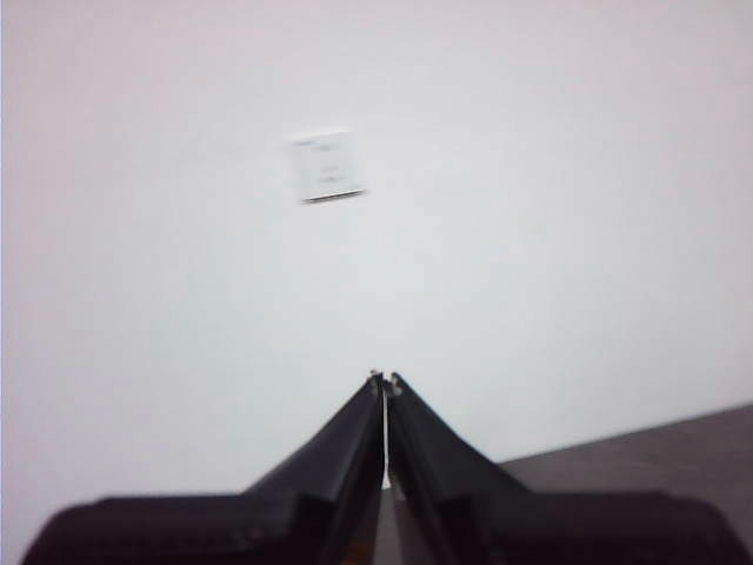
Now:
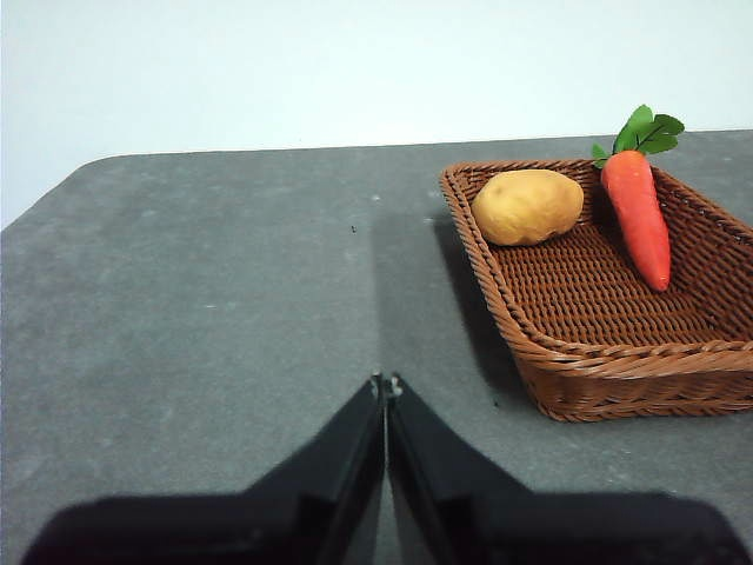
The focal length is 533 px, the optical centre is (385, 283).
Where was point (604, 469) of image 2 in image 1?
out of view
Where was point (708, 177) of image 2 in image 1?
hidden
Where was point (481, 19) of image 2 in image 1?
[442, 381]
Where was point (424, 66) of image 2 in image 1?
hidden
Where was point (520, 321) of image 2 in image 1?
out of view
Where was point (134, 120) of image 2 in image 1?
hidden
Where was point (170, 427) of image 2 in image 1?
out of view
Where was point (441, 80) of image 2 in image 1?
hidden
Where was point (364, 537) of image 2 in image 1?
on the gripper
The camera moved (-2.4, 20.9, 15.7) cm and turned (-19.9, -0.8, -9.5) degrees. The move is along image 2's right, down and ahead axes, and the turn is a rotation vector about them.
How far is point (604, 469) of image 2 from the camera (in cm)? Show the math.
Same point in image 1: out of view, so can't triangulate
Depth ≈ 26.9 cm
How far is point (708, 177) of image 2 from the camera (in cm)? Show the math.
Same point in image 1: hidden, so can't triangulate
Depth ≈ 61.7 cm
